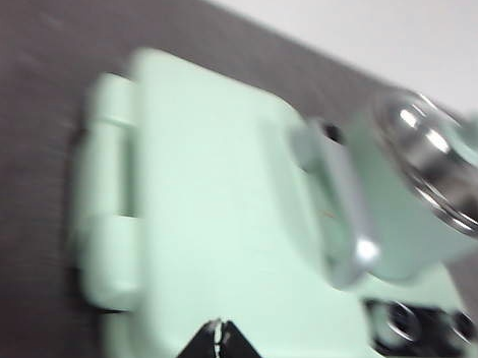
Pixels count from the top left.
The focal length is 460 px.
Operator: how far sideways is the lid @ (x=437, y=148) from the tool tip
Report lengths in centimeters.
Robot: 18.1 right
Operator: From the fingertips, how far forward (along the gripper axis) is the lid @ (x=437, y=148) in centimeters? Digits only.
Robot: 27.9
